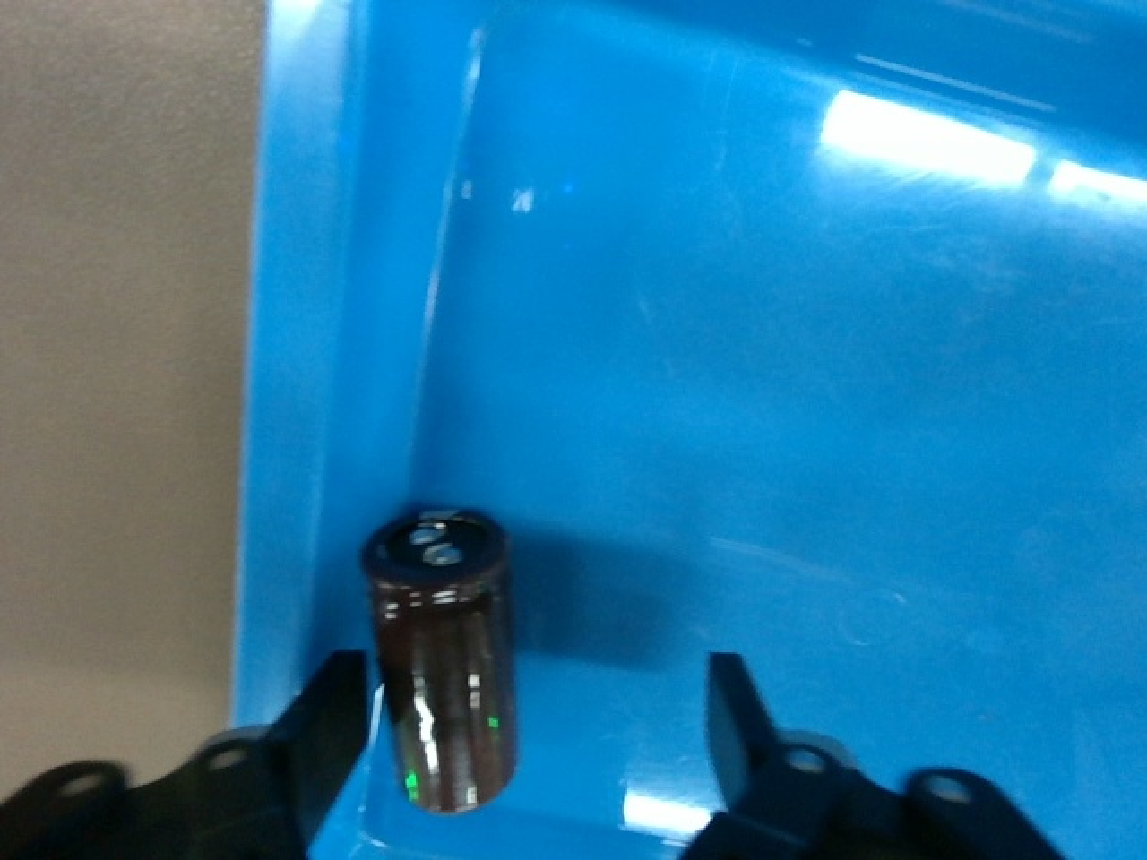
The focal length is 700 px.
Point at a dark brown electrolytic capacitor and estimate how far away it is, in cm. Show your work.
Position in the image: (445, 665)
Edges: (430, 507), (458, 813)
Apparent size = √((458 - 430)² + (813 - 507)²) = 307 px
Actual size ≈ 6.6 cm
Distance from the camera = focal length × actual size / apparent size = 700 × 6.6 / 307 = 15.0 cm
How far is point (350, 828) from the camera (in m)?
0.192
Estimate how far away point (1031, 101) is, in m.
0.120
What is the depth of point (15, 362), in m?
0.145
